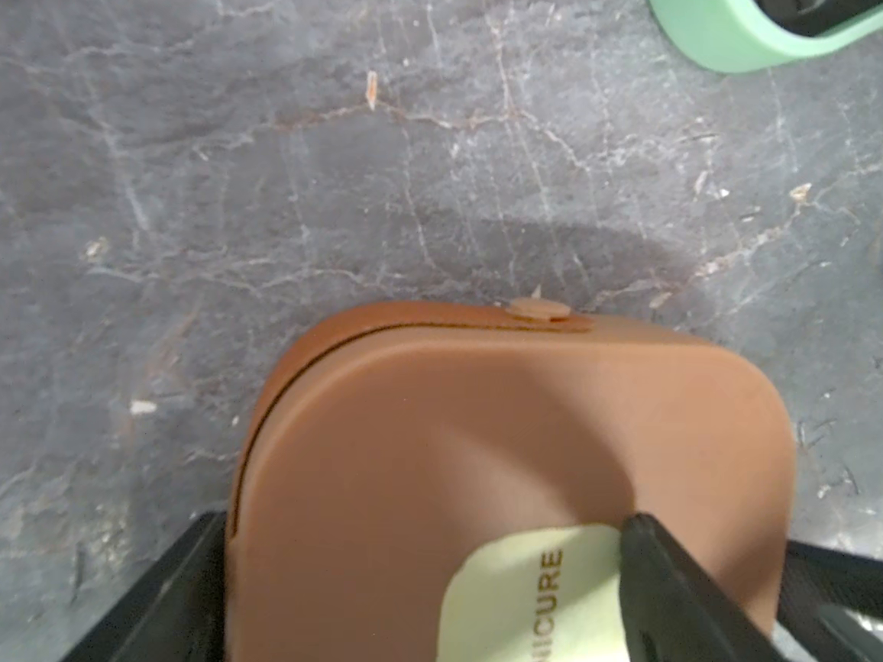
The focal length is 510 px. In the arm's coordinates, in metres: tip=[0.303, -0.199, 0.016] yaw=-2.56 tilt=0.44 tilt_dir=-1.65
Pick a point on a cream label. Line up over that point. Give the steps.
Cream label: pixel (526, 619)
Where the gripper would land: (422, 546)
Gap right in the picture ≈ 0.016 m
Gap up in the picture ≈ -0.009 m
Picture right, in the arm's axes = (cos(yaw), sin(yaw)) = (cos(-2.56), sin(-2.56)) = (-0.836, -0.549)
Picture up, in the arm's axes = (-sin(yaw), cos(yaw)) = (0.549, -0.836)
Move = gap right × picture right + gap up × picture up = 0.016 × (-0.836, -0.549) + (-0.009) × (0.549, -0.836) = (-0.018, -0.001) m
New position = tip + move = (0.303, -0.199) + (-0.018, -0.001) = (0.285, -0.200) m
Distance to move = √((-0.018)² + (-0.001)²) = 0.018 m
Already lined up (within 0.02 m)? 0.018 < 0.02, so yes
